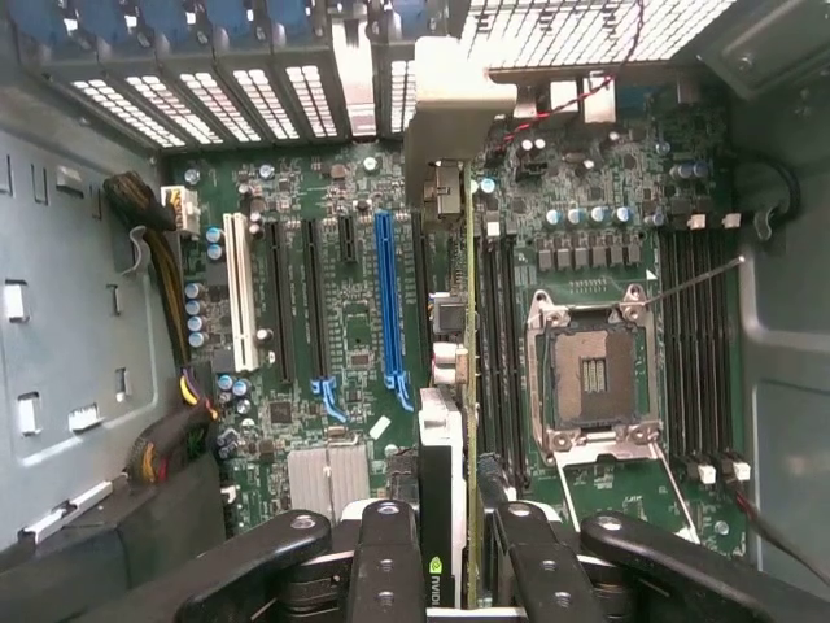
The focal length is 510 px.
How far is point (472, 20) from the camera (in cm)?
20.9
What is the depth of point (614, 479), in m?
0.302
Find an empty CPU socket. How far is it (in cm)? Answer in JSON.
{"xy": [590, 377], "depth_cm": 29.8}
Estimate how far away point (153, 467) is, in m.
0.222
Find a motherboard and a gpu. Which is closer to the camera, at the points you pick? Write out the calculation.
Motherboard: pixel (337, 338), depth ≈ 29.3 cm
Gpu: pixel (444, 441), depth ≈ 12.7 cm
Comparison: 12.7 < 29.3
Closer: gpu
